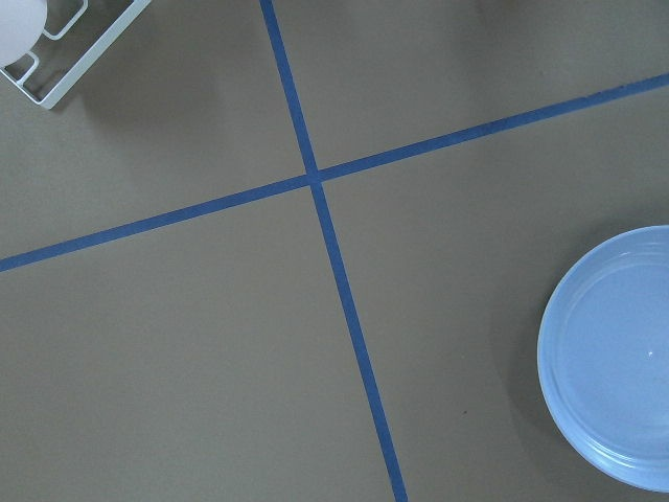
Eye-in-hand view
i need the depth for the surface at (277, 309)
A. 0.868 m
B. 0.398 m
B. 0.398 m
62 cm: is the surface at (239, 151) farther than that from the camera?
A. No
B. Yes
A. No
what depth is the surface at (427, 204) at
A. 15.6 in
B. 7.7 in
A. 15.6 in
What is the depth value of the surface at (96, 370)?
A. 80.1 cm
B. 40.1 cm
B. 40.1 cm
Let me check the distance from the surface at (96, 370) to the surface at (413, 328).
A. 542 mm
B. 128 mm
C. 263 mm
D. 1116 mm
C. 263 mm
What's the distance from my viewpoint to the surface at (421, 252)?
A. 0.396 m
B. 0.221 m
A. 0.396 m
